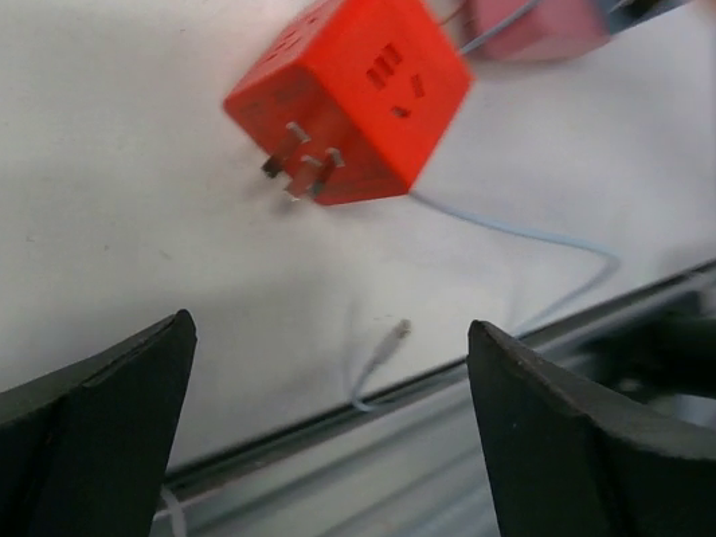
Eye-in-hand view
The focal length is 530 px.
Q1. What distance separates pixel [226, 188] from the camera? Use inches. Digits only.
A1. 7.9

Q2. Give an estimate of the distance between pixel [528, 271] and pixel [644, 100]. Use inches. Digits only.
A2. 8.6

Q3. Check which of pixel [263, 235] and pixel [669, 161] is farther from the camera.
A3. pixel [669, 161]

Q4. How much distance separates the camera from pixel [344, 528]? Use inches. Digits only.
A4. 9.3

